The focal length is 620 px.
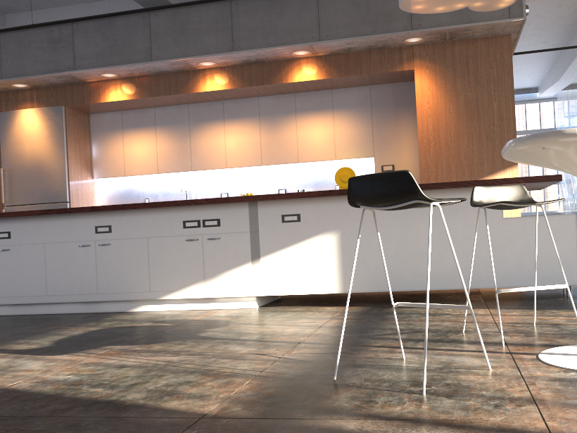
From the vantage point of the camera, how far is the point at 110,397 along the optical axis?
2476 mm

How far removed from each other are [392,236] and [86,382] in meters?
2.92

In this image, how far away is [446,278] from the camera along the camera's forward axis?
4.93 m

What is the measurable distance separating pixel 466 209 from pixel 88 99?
5328 mm

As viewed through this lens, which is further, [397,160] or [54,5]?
[54,5]

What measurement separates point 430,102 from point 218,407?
554cm

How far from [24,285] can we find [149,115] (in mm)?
3357

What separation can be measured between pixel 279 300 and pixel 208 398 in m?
3.51

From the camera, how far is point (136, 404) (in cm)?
234

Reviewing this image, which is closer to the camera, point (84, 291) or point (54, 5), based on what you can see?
point (84, 291)

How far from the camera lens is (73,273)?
5.77 m

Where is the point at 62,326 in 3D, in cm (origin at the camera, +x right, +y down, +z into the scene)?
(-175, 85, 488)

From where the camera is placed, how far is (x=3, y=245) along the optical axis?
234 inches

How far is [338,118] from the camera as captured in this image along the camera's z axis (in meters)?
7.88

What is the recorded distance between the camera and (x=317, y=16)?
22.7ft

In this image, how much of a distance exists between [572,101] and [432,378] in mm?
14599

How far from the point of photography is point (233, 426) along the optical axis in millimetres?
1984

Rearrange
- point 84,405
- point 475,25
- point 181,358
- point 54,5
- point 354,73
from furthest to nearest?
point 54,5 → point 354,73 → point 475,25 → point 181,358 → point 84,405

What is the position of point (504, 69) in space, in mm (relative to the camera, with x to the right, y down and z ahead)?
(2398, -1631, 6853)

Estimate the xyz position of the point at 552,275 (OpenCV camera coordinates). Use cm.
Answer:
(204, 46, 473)

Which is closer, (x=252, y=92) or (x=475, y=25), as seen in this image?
(x=475, y=25)

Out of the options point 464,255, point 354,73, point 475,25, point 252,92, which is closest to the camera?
point 464,255

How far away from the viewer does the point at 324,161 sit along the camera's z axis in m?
7.97
